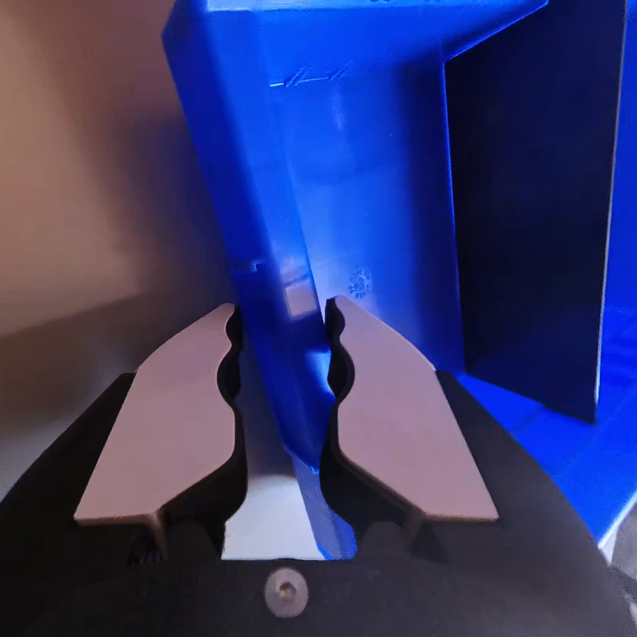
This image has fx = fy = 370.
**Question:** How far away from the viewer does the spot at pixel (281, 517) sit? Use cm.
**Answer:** Around 19.0 centimetres.

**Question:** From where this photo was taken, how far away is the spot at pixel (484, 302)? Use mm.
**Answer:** Around 228 millimetres.

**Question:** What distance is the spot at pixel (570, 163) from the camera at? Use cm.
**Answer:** I'd estimate 17.7 centimetres.

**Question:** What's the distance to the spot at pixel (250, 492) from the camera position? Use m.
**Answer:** I'd estimate 0.176 metres.

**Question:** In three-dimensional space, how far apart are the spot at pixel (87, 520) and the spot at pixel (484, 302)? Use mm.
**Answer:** That's roughly 220 millimetres.

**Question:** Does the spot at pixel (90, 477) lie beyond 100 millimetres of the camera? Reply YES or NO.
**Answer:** NO

